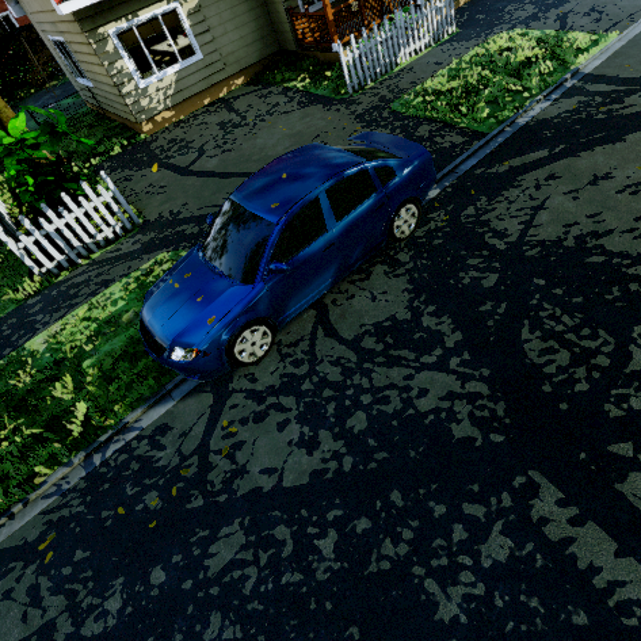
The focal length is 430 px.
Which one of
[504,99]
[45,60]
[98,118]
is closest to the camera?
[504,99]

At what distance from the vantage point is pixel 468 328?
491cm

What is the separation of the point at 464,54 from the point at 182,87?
7655mm

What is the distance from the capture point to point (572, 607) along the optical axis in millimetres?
3079

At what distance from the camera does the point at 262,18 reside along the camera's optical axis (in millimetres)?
12469

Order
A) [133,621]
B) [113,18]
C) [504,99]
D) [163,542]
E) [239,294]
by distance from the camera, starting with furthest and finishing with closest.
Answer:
[113,18]
[504,99]
[239,294]
[163,542]
[133,621]

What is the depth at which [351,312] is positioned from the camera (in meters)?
5.64

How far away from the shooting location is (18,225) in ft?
33.6

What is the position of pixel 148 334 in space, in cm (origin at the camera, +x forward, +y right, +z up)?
(548, -209, -15)

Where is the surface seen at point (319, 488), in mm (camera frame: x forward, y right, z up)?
(4231, 4, -1584)

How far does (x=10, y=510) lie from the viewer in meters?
5.16

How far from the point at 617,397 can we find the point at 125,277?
7276 millimetres

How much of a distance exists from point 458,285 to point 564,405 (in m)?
1.95

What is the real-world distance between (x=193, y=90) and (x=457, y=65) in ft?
24.1

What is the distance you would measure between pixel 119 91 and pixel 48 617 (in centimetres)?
1149

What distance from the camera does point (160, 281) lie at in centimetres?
585

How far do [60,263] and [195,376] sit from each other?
15.5 feet

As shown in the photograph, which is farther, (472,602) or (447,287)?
(447,287)

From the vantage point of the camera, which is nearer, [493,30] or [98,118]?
[493,30]

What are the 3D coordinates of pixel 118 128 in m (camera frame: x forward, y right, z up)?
(13.30, -6.10, 5.90)

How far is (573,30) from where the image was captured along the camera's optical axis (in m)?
9.39

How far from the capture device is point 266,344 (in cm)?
549

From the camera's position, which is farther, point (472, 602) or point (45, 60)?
point (45, 60)
